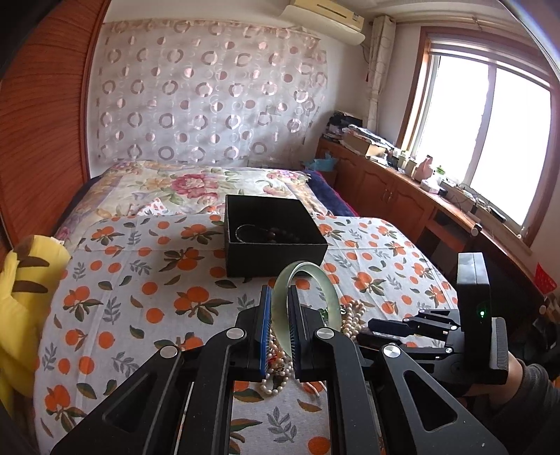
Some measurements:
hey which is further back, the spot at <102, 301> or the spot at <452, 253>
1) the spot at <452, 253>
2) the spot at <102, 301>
1
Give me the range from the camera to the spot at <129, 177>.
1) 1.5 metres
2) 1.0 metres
2
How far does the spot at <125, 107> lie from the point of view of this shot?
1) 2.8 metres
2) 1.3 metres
2
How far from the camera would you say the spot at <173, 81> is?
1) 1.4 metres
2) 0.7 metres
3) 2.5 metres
1
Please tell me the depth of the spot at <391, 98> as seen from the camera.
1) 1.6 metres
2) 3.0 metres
1
